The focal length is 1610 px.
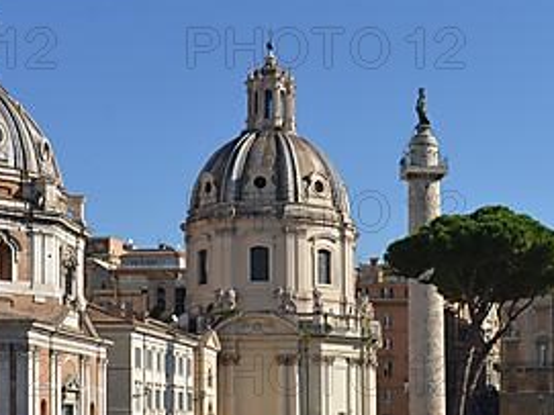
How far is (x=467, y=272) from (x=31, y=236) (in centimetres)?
2019

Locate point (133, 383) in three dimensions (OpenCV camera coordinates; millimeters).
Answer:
(-6996, 8614, 79296)

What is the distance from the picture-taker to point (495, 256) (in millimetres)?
68622

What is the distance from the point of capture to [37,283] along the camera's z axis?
7439 cm

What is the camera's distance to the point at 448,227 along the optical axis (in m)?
68.4

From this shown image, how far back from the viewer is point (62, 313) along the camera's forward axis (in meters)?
73.2

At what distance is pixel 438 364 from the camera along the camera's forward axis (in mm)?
70635

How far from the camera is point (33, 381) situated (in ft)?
221

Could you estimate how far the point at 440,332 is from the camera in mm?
71126

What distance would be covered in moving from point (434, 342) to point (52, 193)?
19.6 metres

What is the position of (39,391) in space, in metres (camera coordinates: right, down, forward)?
(-9.92, 7.72, 68.12)

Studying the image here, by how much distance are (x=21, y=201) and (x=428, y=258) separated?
64.0ft

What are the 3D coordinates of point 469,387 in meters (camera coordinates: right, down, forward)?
(8.36, 7.83, 69.63)

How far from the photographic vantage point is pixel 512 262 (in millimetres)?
69308

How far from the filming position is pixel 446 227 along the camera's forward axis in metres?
68.4

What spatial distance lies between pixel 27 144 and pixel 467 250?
2201cm
